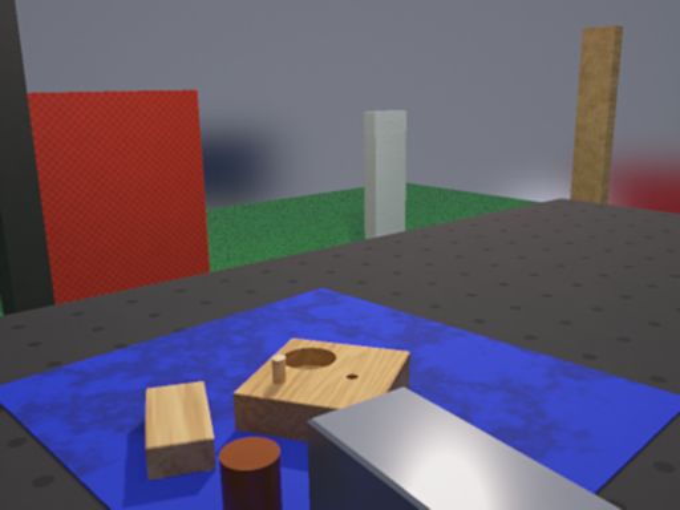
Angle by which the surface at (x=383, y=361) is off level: 0 deg
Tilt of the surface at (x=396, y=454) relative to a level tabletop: 0 deg
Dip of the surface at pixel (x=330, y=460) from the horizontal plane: 90 deg
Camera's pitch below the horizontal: 15 deg
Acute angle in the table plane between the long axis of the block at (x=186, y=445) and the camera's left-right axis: 74 deg
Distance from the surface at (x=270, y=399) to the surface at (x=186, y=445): 2 inches
